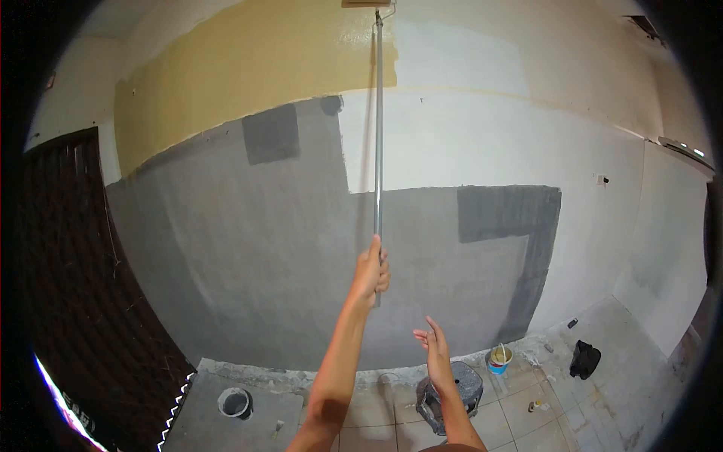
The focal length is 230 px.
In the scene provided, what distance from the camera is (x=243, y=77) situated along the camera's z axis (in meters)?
1.338

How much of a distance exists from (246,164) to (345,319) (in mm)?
1005

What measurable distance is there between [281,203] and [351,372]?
964 millimetres

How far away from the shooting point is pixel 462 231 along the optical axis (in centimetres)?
120.3

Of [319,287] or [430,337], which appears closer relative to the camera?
[430,337]

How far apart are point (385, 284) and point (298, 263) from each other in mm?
945

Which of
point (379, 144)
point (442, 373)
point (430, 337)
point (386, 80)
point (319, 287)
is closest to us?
point (442, 373)

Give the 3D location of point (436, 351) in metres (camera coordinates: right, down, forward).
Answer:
(0.143, 0.245, 0.419)

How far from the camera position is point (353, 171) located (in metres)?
1.074

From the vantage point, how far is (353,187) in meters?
1.103

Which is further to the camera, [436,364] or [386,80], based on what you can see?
[386,80]

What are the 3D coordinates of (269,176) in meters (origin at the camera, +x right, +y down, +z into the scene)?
(-0.501, -0.288, 1.078)

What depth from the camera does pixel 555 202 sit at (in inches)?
43.28

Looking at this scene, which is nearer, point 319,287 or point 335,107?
point 335,107

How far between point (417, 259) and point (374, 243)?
0.866 metres

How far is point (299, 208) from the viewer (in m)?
1.147

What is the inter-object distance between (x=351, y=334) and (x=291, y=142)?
934 millimetres

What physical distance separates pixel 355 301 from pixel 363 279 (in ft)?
0.142

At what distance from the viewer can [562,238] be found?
1.207 m

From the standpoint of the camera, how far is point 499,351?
147.7 centimetres

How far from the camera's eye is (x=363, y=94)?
0.904m

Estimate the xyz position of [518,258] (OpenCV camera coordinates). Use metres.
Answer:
(0.979, 0.161, 1.272)

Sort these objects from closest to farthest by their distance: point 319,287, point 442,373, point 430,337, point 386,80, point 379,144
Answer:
point 442,373 < point 430,337 < point 379,144 < point 386,80 < point 319,287
